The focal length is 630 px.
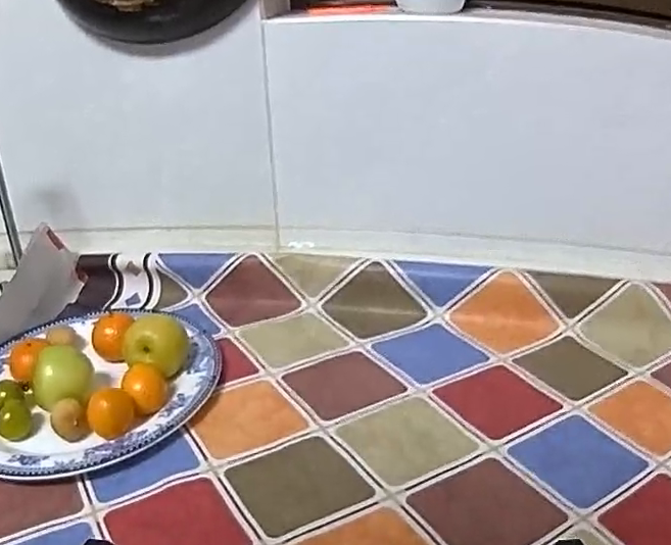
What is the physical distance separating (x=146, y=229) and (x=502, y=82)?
0.352 meters

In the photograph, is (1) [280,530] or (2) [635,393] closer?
(1) [280,530]

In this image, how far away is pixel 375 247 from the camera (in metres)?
0.549

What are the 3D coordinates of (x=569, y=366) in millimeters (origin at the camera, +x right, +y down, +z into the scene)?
(177, 67, 450)

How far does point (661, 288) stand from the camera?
476mm

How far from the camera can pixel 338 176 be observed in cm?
53.5

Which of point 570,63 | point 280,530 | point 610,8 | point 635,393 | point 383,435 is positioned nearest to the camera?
point 280,530

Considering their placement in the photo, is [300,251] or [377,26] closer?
[377,26]

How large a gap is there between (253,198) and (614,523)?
0.397 meters

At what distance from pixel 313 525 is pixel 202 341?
0.206 metres

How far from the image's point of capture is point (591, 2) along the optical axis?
49.0 centimetres

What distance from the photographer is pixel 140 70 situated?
1.727ft

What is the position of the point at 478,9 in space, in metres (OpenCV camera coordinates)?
(0.121, -0.231, 0.504)

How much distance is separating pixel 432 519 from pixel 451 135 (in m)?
0.309

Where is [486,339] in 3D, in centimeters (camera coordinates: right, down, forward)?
(12.1, 5.2, 49.2)

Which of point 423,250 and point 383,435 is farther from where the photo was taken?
point 423,250

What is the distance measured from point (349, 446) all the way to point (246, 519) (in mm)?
84

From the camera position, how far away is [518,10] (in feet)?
1.645

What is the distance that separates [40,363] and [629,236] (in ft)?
1.560

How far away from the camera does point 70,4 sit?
48.4cm

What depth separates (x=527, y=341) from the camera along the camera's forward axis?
1.594ft

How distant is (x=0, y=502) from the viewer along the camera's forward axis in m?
0.332

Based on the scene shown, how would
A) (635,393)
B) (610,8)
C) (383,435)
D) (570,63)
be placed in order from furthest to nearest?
(610,8) → (570,63) → (635,393) → (383,435)
